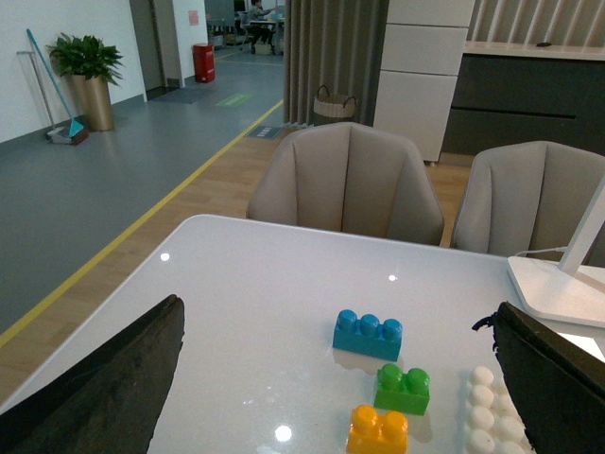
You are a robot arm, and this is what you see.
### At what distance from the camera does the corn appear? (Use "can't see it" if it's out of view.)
can't see it

### Find a longer blue three-stud brick. Give the pixel, then the depth in centimetres. (Use "can't see it" if it's out of view.)
column 368, row 333, 51.6 cm

### If I'm looking through this camera, how far away is the spot at column 474, row 237?
Around 84.5 cm.

### What's the depth of the green two-stud brick in this frame? (Use "can't see it" if it's out of view.)
Around 44.7 cm.

### For the spot at column 308, row 226 and the small yellow-orange plastic two-stud block, whose distance to the camera is larger? (Use "can't see it" if it's out of view.)
The spot at column 308, row 226.

### Locate a glossy white table and estimate the distance from the camera (centimetres). (Use "can't see it" if it's out of view.)
column 237, row 313, 61.6 cm

